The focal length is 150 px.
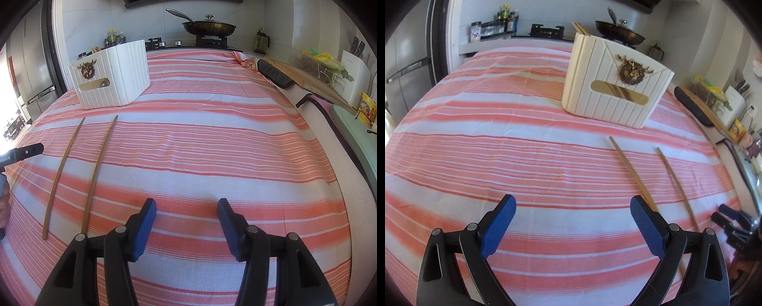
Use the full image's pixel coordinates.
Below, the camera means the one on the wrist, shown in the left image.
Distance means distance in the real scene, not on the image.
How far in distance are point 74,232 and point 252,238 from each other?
157mm

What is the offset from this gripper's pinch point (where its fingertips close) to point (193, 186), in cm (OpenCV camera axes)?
(0.6, -1.3, 0.8)

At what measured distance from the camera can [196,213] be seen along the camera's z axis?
4.72 inches

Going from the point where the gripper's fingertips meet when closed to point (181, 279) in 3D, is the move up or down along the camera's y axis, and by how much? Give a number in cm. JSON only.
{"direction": "down", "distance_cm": 5.2}

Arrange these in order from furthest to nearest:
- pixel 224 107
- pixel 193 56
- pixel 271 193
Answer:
pixel 193 56 → pixel 224 107 → pixel 271 193

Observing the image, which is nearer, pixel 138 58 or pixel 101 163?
pixel 101 163

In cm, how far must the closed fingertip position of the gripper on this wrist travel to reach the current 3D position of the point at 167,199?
1.8

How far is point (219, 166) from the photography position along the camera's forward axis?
15.1 cm

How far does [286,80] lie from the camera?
0.767 feet

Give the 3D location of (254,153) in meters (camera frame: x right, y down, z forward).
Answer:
(0.083, -0.011, 0.161)

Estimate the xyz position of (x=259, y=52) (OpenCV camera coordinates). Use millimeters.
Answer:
(540, -807, 726)

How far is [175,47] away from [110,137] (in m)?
0.679

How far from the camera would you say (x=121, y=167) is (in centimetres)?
15.5

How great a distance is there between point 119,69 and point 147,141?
0.516 feet

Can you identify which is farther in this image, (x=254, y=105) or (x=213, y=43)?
(x=213, y=43)

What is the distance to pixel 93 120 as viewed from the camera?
0.229m

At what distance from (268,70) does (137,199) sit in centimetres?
48.0

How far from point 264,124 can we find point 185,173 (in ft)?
0.492

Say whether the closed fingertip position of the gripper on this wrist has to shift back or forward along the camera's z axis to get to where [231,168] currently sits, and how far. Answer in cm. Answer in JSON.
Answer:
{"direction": "forward", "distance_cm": 1.9}

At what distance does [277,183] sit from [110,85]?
30.7 centimetres

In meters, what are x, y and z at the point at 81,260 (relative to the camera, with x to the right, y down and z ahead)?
(-0.050, 0.047, 0.044)

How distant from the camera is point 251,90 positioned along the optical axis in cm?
27.2

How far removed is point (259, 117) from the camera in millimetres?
208

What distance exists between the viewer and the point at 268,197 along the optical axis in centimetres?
12.3

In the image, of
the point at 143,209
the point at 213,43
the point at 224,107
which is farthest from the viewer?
the point at 213,43

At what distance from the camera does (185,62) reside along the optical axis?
0.472m

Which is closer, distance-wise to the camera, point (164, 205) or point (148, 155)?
point (164, 205)
